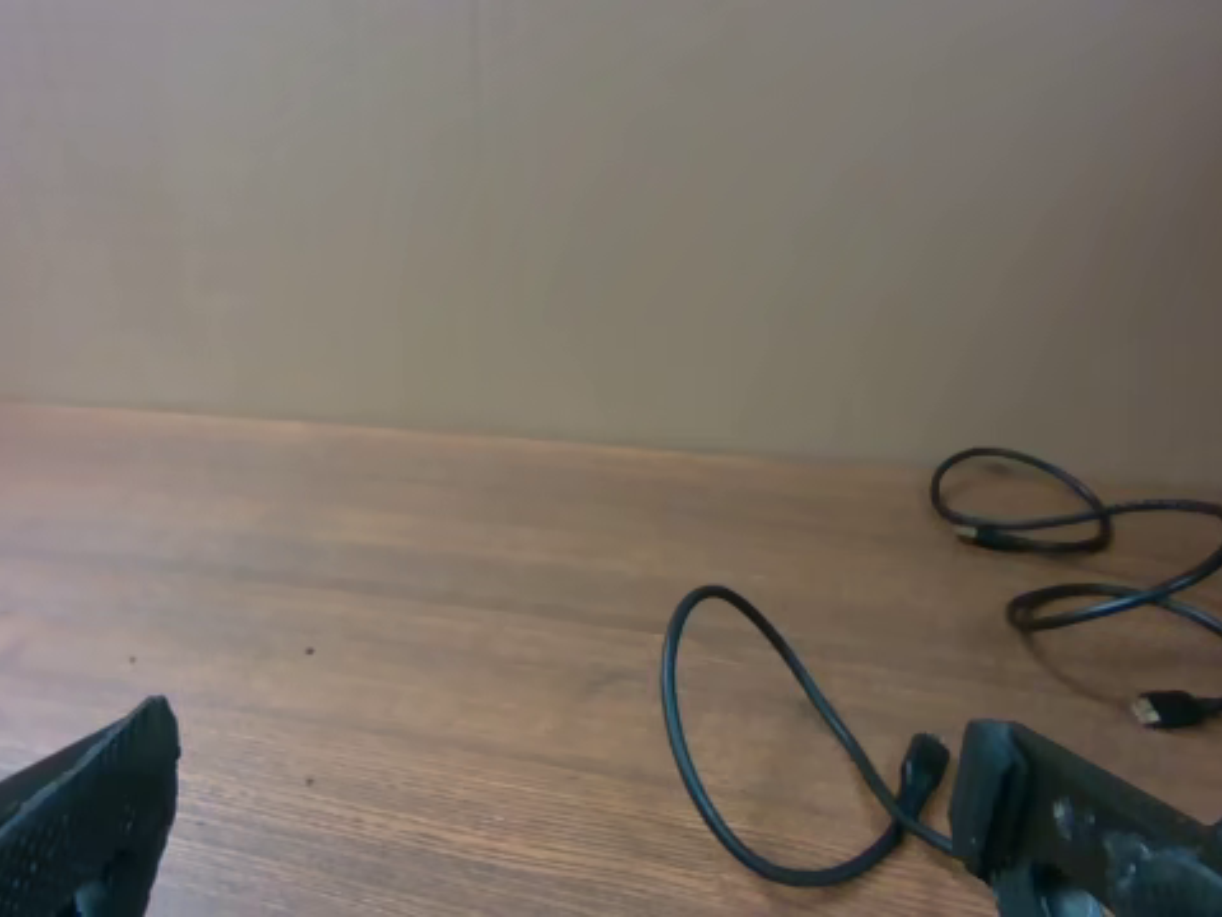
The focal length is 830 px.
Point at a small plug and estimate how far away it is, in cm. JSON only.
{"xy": [1164, 709], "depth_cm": 35.9}
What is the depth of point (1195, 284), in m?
0.519
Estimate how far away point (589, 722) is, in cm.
36.9
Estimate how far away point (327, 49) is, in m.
0.575
